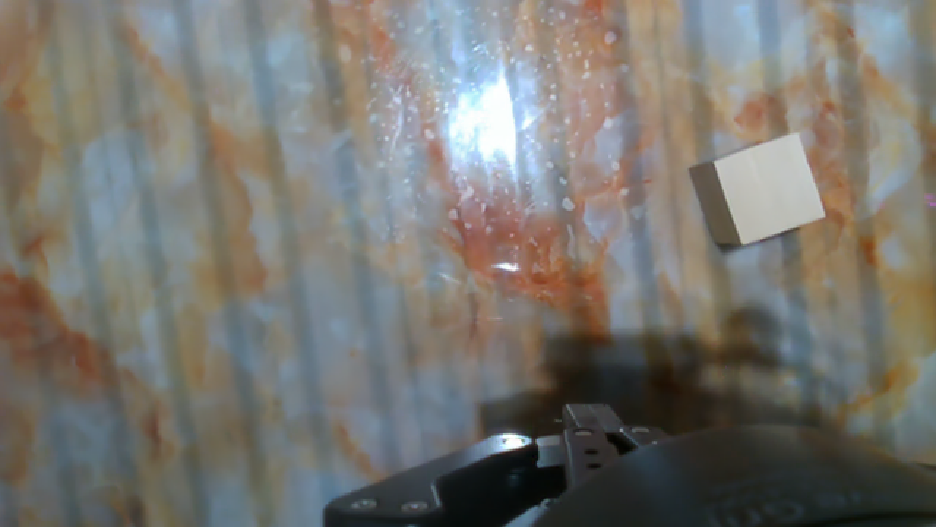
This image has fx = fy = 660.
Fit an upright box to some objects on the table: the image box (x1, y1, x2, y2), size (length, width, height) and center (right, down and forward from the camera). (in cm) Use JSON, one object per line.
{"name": "white cube block", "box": [690, 133, 825, 244], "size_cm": [5.5, 5.0, 4.9], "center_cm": [16.6, -4.2, 39.0]}

